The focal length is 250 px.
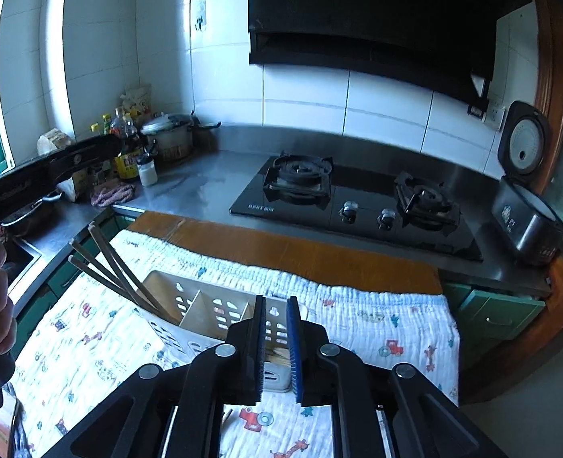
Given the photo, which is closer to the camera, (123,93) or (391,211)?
(391,211)

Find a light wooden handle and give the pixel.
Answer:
(277,356)

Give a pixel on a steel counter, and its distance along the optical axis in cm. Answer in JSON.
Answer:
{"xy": [201, 180], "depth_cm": 81.7}

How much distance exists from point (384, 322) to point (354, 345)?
77mm

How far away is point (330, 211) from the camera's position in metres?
0.69

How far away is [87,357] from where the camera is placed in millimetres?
284

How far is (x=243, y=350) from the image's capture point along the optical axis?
78 millimetres

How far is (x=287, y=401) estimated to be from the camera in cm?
27.9

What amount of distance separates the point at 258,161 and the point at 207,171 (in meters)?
0.21

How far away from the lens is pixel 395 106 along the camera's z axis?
790mm

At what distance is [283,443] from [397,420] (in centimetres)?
28.6

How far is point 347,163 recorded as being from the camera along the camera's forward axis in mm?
956

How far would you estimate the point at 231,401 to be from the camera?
62mm

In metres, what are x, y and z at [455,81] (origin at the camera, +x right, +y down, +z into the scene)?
(0.629, -0.539, 0.601)

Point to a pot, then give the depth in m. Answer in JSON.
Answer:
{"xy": [169, 137], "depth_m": 0.871}

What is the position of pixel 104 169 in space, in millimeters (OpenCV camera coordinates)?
(-687, -242, 769)

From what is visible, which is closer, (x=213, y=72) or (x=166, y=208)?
(x=166, y=208)

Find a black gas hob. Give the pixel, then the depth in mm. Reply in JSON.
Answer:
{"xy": [349, 205], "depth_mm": 657}

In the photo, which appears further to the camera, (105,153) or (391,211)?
(391,211)

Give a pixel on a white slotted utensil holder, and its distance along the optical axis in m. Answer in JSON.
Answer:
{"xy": [209, 313], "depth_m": 0.302}

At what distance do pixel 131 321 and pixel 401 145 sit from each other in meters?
1.04

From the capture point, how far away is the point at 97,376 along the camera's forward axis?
0.864 ft

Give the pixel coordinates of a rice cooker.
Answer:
(526, 208)
